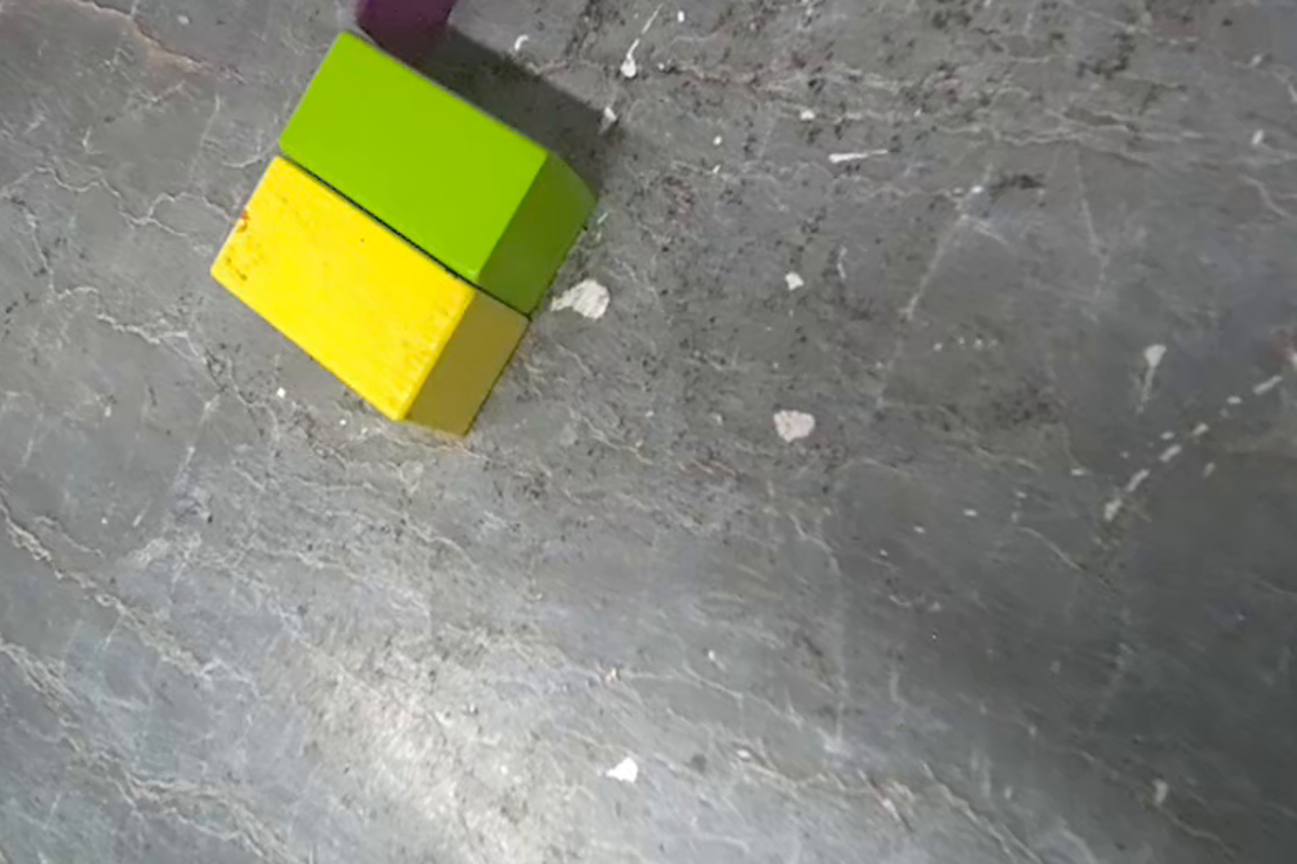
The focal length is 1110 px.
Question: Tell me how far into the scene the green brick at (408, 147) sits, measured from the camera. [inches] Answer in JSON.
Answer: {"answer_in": 9.1}

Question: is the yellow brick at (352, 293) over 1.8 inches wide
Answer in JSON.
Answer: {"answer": false}

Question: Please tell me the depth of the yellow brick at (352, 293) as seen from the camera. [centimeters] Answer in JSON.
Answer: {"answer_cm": 23.0}

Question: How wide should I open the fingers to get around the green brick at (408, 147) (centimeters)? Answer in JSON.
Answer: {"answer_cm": 2.8}

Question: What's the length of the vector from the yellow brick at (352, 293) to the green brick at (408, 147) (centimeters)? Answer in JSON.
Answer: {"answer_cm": 3.0}

